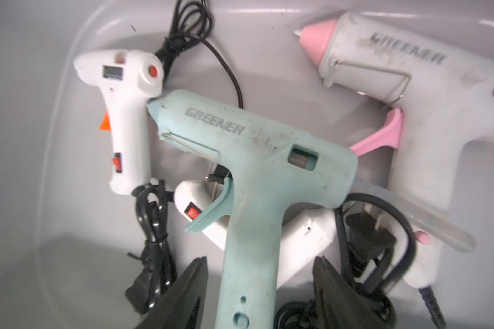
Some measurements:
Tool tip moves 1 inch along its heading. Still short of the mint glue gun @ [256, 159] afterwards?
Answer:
yes
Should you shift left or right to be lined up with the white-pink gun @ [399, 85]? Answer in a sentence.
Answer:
To grasp the white-pink gun @ [399, 85], the jaws have to slide right.
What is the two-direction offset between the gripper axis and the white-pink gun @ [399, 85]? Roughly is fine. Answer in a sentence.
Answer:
Move the gripper 0.09 metres to the right and 0.08 metres up.
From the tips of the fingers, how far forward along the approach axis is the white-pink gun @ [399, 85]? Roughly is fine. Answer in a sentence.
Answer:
In the pointing direction, the distance still to close between the jaws and the white-pink gun @ [399, 85] is 0.07 metres.
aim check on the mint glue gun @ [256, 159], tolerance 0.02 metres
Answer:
no
